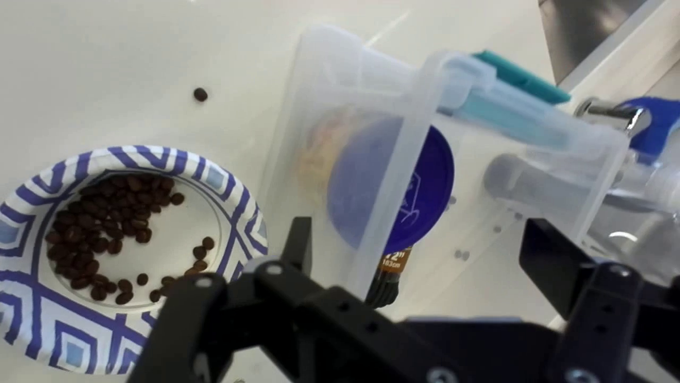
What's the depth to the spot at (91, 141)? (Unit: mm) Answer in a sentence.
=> The range from the camera to the spot at (91, 141) is 224 millimeters.
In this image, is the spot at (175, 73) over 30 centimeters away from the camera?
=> no
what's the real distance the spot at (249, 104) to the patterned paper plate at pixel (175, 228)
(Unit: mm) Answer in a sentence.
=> Between the spot at (249, 104) and the patterned paper plate at pixel (175, 228), the distance is 94 millimeters.
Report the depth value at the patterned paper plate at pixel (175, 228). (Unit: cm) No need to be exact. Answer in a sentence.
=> The patterned paper plate at pixel (175, 228) appears at a camera distance of 25 centimeters.
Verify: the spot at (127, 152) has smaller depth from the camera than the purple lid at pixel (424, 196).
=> yes
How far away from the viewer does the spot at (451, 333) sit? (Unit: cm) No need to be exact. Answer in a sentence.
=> The spot at (451, 333) has a depth from the camera of 9 centimeters.
